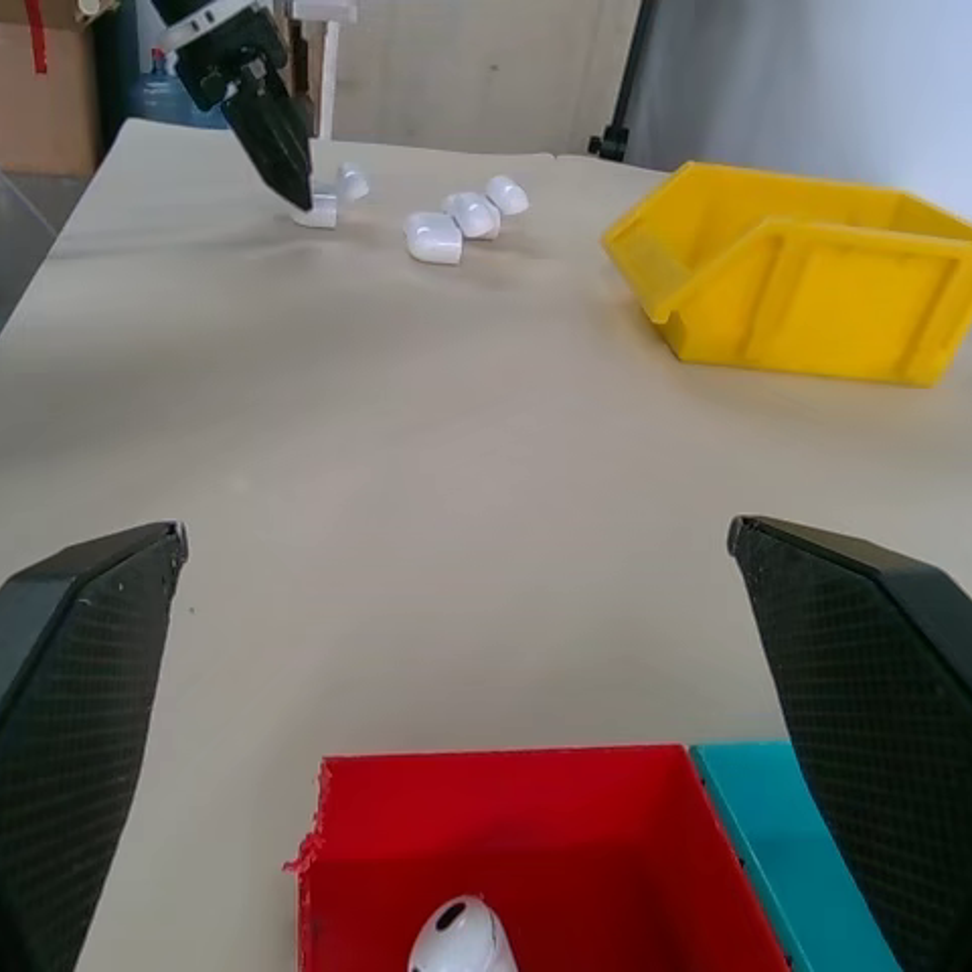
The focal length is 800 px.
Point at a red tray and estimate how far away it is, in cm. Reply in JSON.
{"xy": [497, 851], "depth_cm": 17.6}
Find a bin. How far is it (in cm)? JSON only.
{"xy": [821, 274], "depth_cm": 40.1}
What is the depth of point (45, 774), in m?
0.064
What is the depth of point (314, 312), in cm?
41.7
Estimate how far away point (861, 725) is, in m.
0.075
